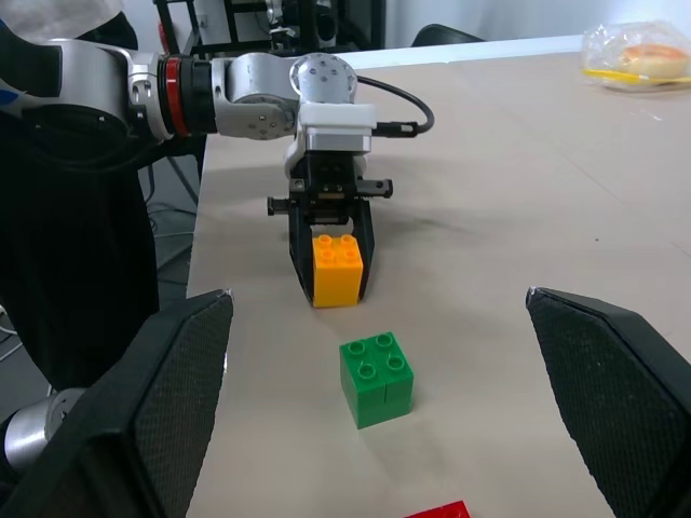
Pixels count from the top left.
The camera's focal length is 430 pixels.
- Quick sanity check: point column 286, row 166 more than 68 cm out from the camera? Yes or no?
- no
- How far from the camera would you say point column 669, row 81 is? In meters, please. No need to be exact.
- 0.60 m
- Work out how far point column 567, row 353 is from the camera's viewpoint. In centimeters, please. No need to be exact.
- 8 cm
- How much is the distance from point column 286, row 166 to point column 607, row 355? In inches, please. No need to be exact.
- 11 in
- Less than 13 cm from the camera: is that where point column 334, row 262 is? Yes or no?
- no
